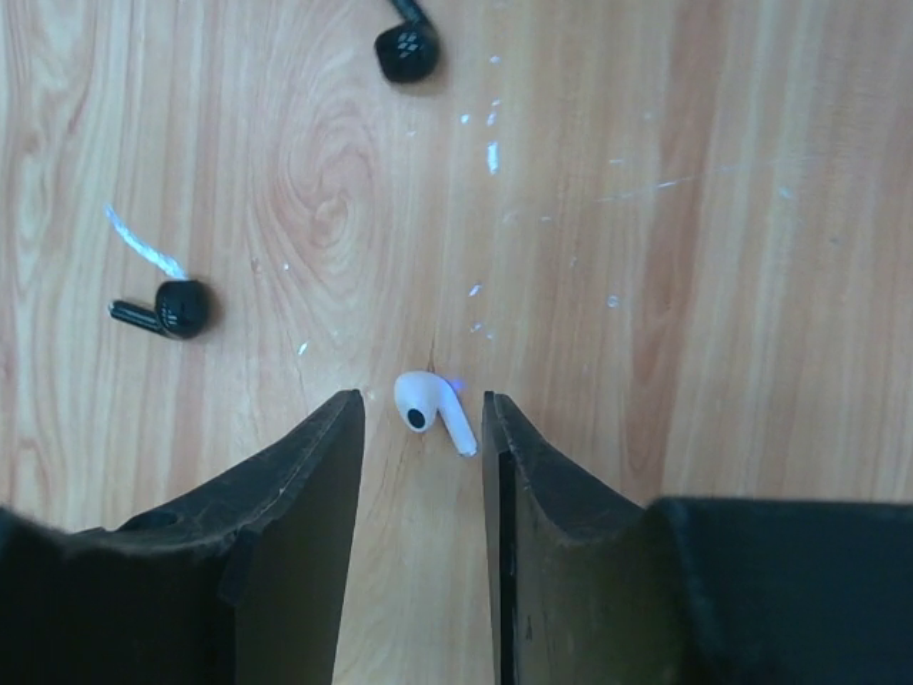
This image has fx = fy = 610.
> Need depth of the black earbud at 408,43 from the camera.
162 millimeters
> What's the along-axis gap between the gripper tips and the white earbud at 425,396?
22 millimeters
> how much do we shift the wrist sideways to center the fingers on the white earbud at 425,396
2 millimeters right
